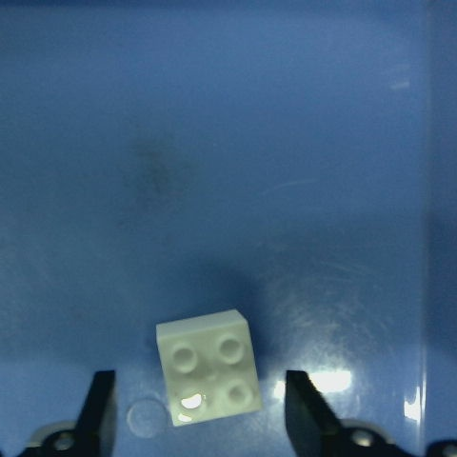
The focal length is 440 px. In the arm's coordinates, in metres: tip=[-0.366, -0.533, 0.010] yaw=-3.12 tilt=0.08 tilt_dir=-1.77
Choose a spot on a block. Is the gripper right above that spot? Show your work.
Block: pixel (207, 356)
Where the gripper would land: (204, 388)
Gap right in the image ≈ 0.000 m
Gap up in the image ≈ 0.014 m
Image right, in the arm's axes = (cos(yaw), sin(yaw)) = (cos(-3.12), sin(-3.12)) = (-1.000, -0.022)
Image up, in the arm's axes = (-sin(yaw), cos(yaw)) = (0.022, -1.000)
Move = gap right × image right + gap up × image up = 0.000 × (-1.000, -0.022) + 0.014 × (0.022, -1.000) = (0.000, -0.014) m
Goal = tip + move = (-0.366, -0.533) + (0.000, -0.014) = (-0.366, -0.547) m
Distance to move = √(0.000² + (-0.014)²) = 0.014 m
Lined up (within 0.02 m)? 0.014 < 0.02, so yes
